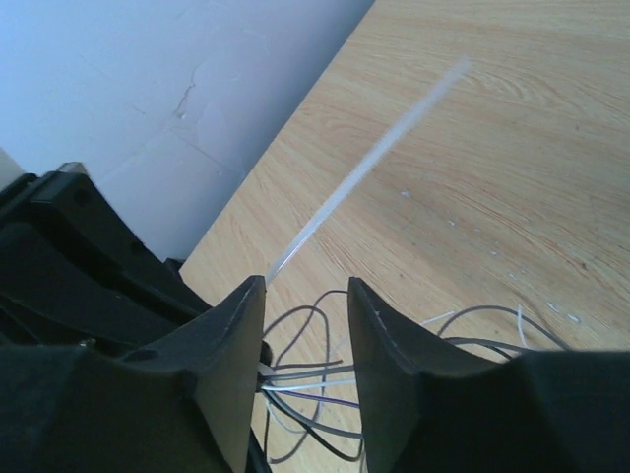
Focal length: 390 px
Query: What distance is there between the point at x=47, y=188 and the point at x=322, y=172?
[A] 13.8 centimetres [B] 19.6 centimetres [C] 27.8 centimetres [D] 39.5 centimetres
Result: [D] 39.5 centimetres
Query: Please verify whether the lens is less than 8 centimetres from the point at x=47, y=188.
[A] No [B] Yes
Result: [A] No
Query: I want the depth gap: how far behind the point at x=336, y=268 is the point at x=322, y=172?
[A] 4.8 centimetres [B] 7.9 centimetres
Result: [B] 7.9 centimetres
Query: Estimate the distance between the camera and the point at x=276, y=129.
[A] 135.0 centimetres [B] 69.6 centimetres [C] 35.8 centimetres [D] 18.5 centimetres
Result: [B] 69.6 centimetres
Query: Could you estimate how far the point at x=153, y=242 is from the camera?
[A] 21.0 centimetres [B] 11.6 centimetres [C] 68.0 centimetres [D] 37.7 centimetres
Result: [C] 68.0 centimetres
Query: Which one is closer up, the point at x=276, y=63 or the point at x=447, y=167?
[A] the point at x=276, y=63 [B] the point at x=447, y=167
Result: [B] the point at x=447, y=167
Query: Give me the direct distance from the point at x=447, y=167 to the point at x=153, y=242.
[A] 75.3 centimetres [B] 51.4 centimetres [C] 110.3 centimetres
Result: [B] 51.4 centimetres
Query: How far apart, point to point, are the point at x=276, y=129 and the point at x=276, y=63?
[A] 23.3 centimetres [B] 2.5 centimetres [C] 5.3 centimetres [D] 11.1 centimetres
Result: [D] 11.1 centimetres
